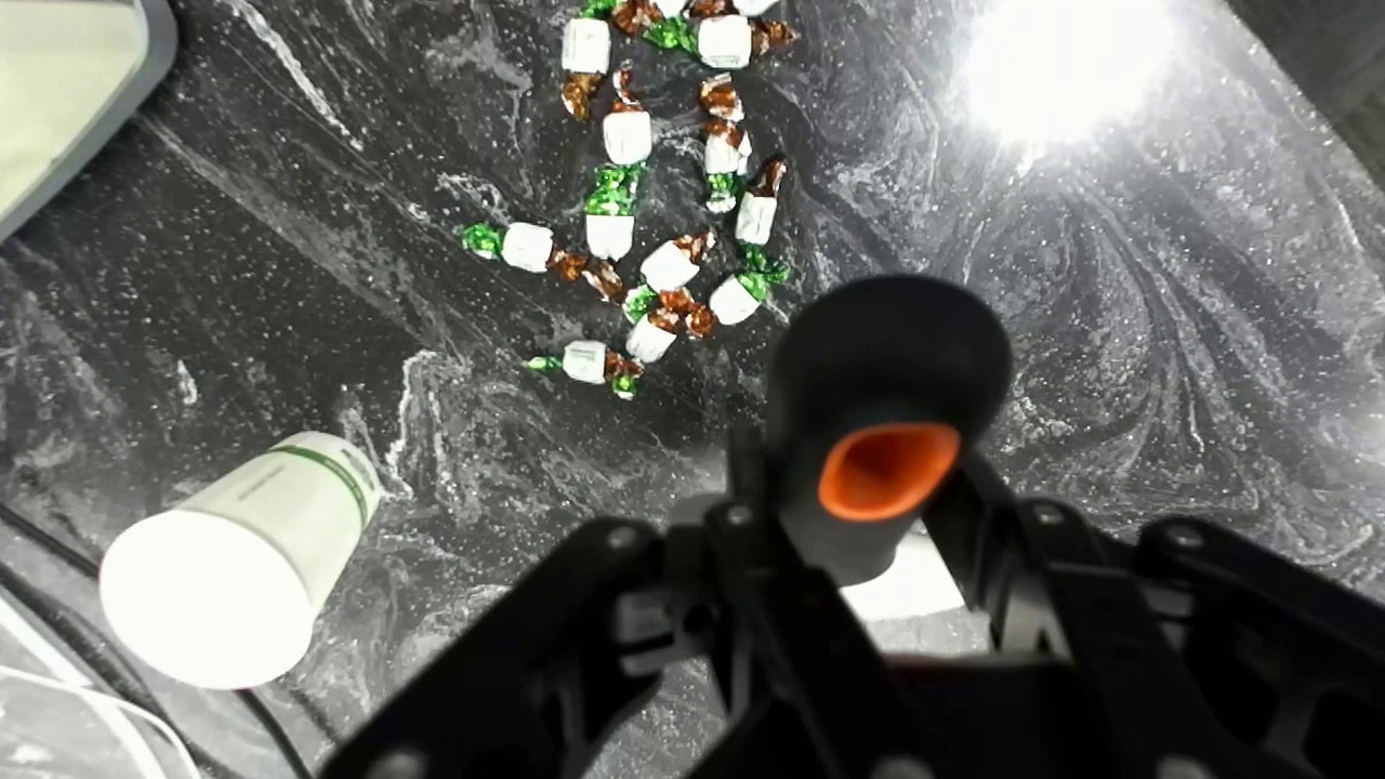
Could you tell me the width of the white paper cup at (223, 569)? (in centimetres) -> approximately 8.3 cm
Estimate the camera's range to the candy at (628, 128). (in centimetres) -> approximately 34.8 cm
Between the candy at (628, 128) and the white paper cup at (223, 569), what's the distance? (in centimetres) -> approximately 25.3 cm
